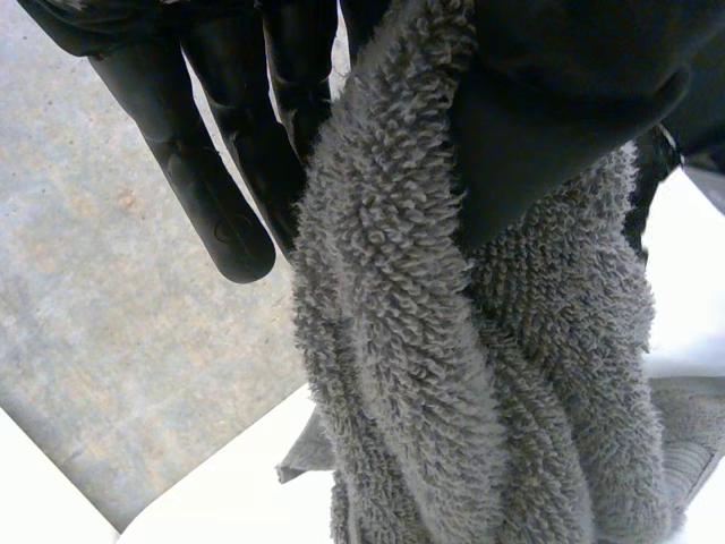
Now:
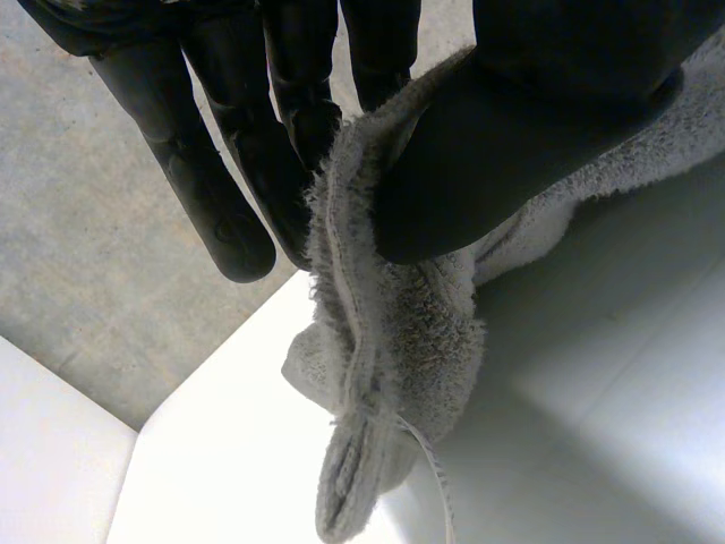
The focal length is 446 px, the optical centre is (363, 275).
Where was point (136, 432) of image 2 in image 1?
[119, 532]
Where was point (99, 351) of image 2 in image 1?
[102, 451]
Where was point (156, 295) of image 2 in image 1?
[162, 405]
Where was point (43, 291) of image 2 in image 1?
[66, 392]
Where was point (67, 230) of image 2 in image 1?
[97, 342]
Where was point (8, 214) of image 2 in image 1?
[53, 325]
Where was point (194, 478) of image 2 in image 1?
out of view
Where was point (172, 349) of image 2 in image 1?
[167, 456]
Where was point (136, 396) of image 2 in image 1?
[126, 496]
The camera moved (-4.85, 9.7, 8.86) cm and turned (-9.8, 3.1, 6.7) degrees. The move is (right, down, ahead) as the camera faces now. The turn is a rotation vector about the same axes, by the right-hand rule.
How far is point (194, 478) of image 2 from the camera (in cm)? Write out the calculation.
In image 1: out of view, so can't triangulate
Depth ≈ 40.9 cm
